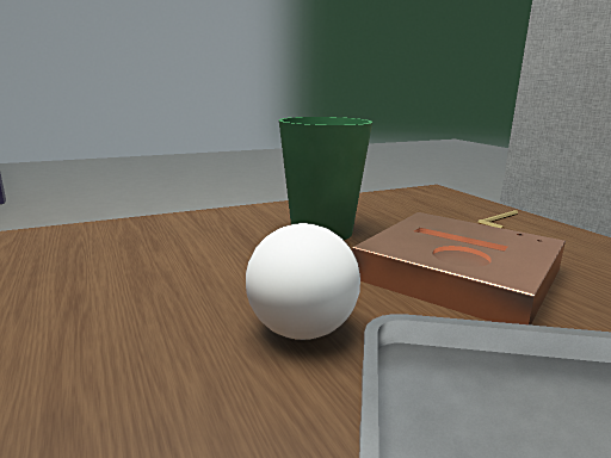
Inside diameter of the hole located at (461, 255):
1.6 in
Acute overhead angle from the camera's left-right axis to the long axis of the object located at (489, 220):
36°
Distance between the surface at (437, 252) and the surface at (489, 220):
7.0 in
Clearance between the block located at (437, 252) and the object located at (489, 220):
2.9 in
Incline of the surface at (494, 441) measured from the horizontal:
0°
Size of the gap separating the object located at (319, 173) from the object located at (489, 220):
5.5 in
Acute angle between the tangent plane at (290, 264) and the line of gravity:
40°
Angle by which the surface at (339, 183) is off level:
83°
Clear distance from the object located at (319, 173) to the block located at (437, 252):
1.8 in
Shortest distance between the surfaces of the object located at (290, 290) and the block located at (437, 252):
2.0 in
